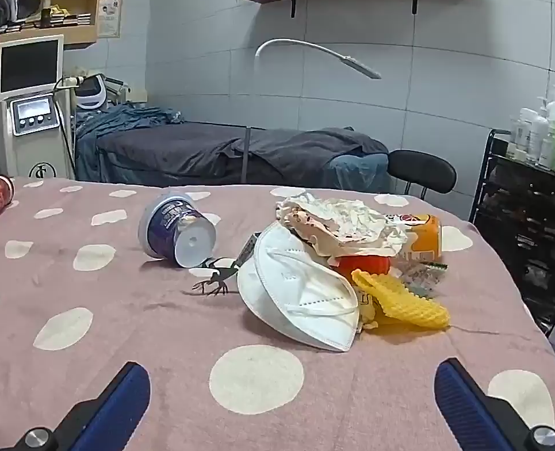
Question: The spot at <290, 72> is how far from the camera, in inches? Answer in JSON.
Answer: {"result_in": 70}

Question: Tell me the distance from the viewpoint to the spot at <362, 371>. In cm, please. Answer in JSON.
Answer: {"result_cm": 24}

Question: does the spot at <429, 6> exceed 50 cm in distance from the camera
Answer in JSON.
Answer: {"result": true}

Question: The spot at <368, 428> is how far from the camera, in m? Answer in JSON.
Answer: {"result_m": 0.19}

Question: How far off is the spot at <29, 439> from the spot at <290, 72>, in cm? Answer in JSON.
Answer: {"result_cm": 194}

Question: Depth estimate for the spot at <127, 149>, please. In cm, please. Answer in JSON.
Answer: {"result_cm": 170}

